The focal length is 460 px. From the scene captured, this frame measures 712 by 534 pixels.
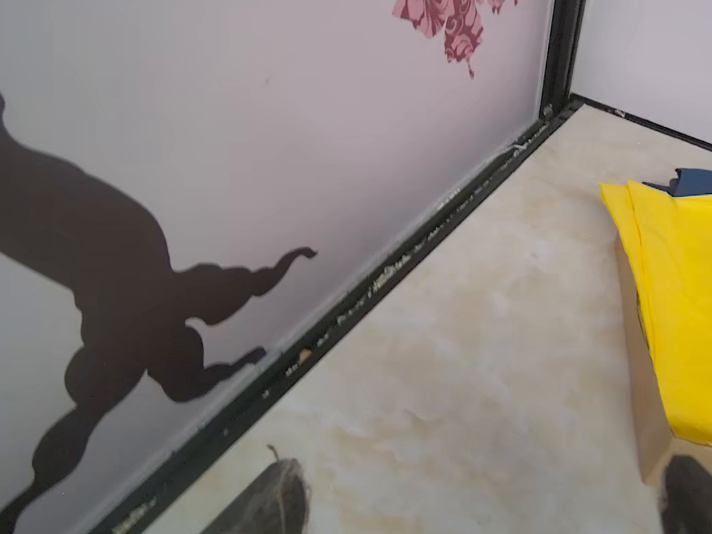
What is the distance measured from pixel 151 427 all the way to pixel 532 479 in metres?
0.262

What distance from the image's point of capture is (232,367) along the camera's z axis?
0.403 m

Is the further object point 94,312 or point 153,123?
point 94,312

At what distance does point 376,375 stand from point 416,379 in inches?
1.13

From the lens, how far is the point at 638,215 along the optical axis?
0.302 meters

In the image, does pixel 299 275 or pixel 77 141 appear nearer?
pixel 77 141

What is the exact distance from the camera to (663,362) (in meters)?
0.253

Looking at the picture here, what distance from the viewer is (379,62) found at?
36.2 centimetres

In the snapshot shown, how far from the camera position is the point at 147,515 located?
312mm

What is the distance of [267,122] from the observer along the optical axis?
1.058ft

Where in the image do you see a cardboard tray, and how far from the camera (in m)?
(659, 440), 0.233 m

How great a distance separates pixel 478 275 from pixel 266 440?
18.9 cm

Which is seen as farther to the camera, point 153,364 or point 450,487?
point 153,364

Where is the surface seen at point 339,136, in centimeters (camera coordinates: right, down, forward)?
(-0.9, -9.7, 36.9)

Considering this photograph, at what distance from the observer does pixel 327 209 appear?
39.7 centimetres

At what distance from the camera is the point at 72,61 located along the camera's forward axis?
24.2 cm

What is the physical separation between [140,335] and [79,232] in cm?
7.8

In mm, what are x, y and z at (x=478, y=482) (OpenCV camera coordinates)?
(76, 122, 279)
